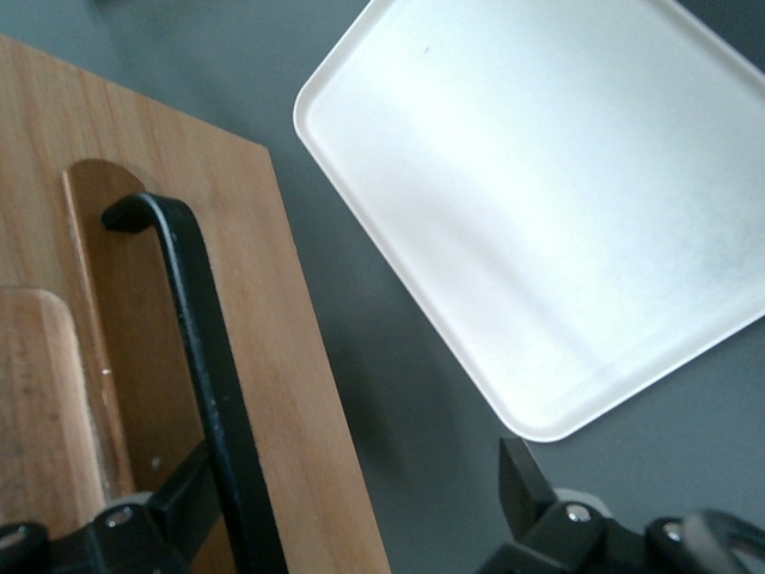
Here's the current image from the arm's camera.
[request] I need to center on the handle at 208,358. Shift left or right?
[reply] Left
